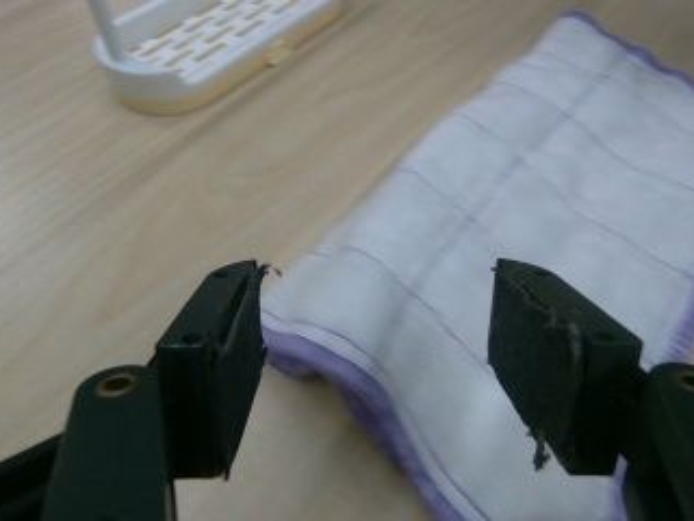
Query: What is the distance between the camera and the point at (191, 37) (cm)? No need to be exact. Reply in plain English.
Result: It's 27 centimetres away.
Query: between the point at (129, 129) and the point at (348, 305) which is further from camera
Reply in plain English.
Result: The point at (129, 129) is the farther one.
Query: Range to the point at (18, 98) (cm)? No need to be exact. Reply in plain English.
Result: Around 25 centimetres.
Query: How far does the point at (59, 27) lie from the point of view of this shot (cm)? No need to be exact. Reply in plain English.
Result: Estimated at 29 centimetres.
Query: Looking at this photo, would you say the point at (90, 411) is nearer to the camera than the point at (131, 333)? Reply YES or NO.
Result: YES
Query: I'd like to know the distance between the point at (191, 37) and the point at (59, 27). Report lengths in cm. No need to be exact. Reply in plain English.
Result: Close to 10 centimetres.
